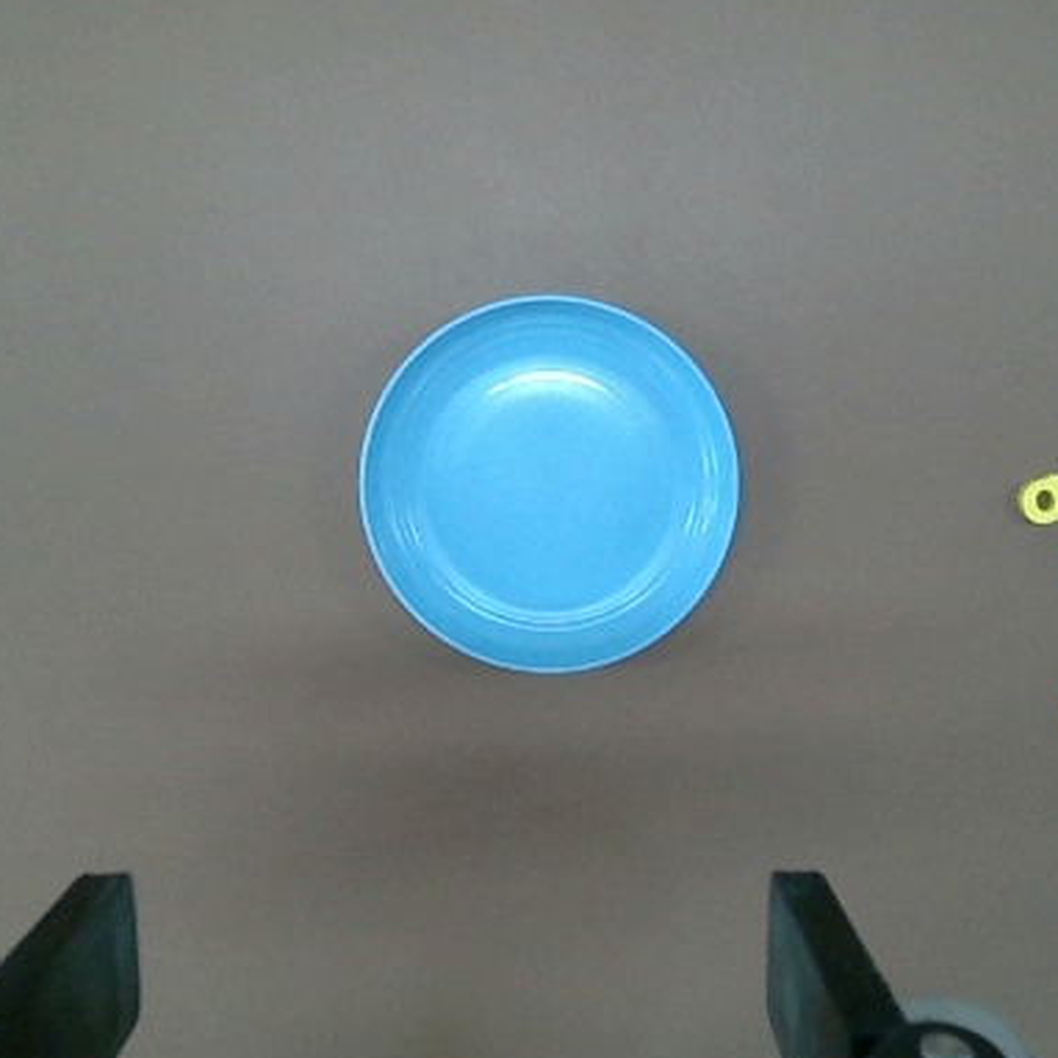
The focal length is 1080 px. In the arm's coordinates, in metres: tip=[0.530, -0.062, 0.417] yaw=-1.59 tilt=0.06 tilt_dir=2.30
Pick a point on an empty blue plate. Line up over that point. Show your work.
Empty blue plate: at (549, 480)
Going straight down, the gripper lands at: (537, 508)
Gap right in the picture ≈ 0.007 m
Gap up in the picture ≈ 0.015 m
Picture right, in the arm's axes = (cos(yaw), sin(yaw)) = (cos(-1.59), sin(-1.59)) = (-0.019, -1.000)
Picture up, in the arm's axes = (-sin(yaw), cos(yaw)) = (1.000, -0.019)
Move = gap right * picture right + gap up * picture up = 0.007 * (-0.019, -1.000) + 0.015 * (1.000, -0.019) = (0.015, -0.007) m
New position = tip + move = (0.530, -0.062) + (0.015, -0.007) = (0.545, -0.069) m
Length of the move = sqrt(0.015^2 + (-0.007)^2) = 0.017 m
Lined up before moving (within 0.02 m)? 0.017 < 0.02, so yes
